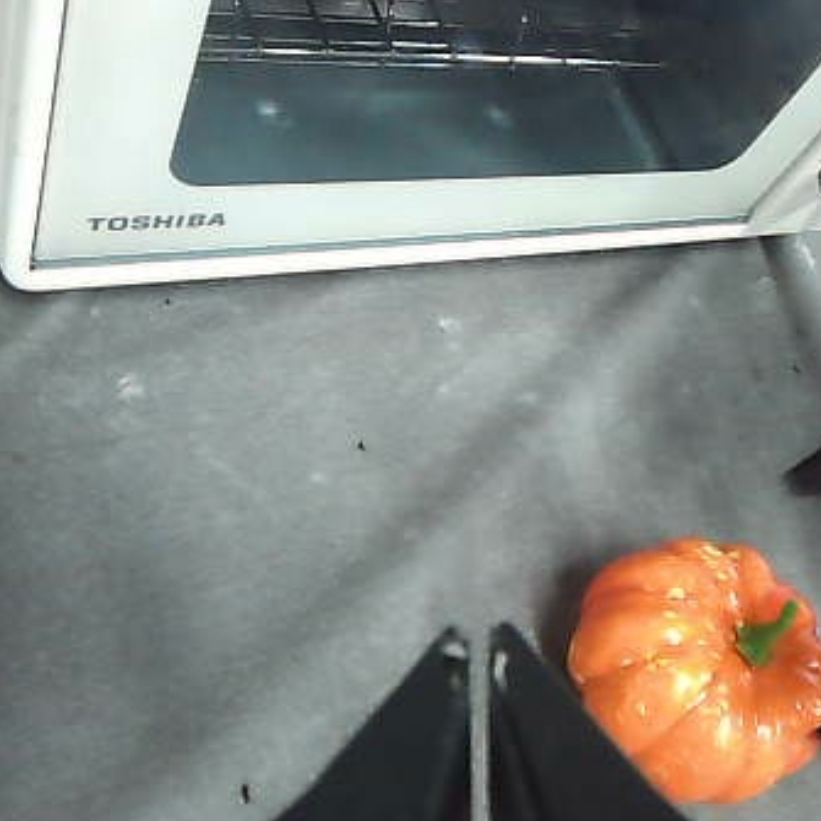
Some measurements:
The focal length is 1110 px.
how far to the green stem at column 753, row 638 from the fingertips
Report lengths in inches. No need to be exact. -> 9 inches
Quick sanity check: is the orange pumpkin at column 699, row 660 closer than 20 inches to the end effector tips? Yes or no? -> yes
